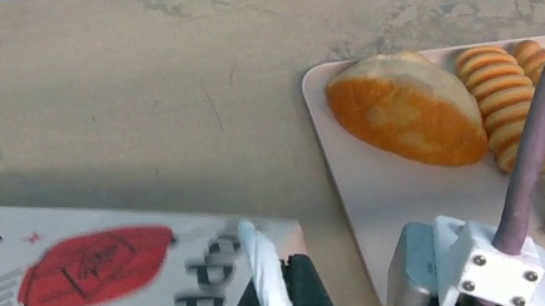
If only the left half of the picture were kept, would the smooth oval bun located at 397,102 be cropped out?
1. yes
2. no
1
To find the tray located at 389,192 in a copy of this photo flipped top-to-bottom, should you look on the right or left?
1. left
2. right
2
